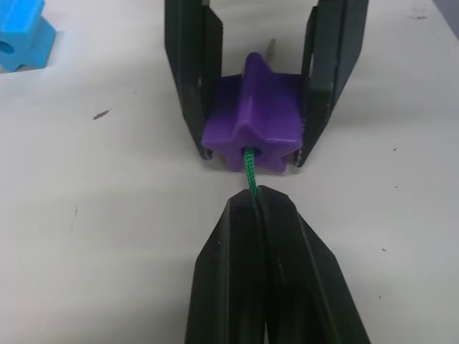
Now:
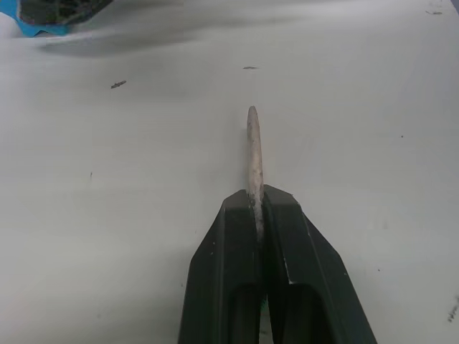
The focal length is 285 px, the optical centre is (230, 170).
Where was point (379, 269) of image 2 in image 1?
[405, 330]
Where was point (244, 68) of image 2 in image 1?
hidden
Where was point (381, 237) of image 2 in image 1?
[404, 291]
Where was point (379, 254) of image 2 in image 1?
[404, 311]
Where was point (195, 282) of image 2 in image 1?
on the gripper
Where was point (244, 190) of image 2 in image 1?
on the gripper
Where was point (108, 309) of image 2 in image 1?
out of view
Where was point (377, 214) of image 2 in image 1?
[398, 263]
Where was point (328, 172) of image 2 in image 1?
[340, 216]
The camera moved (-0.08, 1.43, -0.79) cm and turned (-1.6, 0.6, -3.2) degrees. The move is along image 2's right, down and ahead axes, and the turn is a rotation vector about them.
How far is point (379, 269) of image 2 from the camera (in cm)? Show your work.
In image 1: (405, 330)
Lens distortion: small
Without the rotation = (405, 330) rotated by (1.6, -0.6, 3.2) degrees = (390, 328)
Disparity in y = 328 - 269 = 59 px
Pixels from centre = 328 - 170 = 158 px
Depth = (focal length * move down - pixels from centre * move ahead) / disparity = (285 * 1.43 - 158 * (-0.79)) / 59 = (407.55 - (-124.82)) / 59 = 532.37 / 59 = 9.0 cm
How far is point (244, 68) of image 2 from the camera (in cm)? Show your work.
In image 1: hidden, so can't triangulate
Depth by eye ~ 13.0 cm
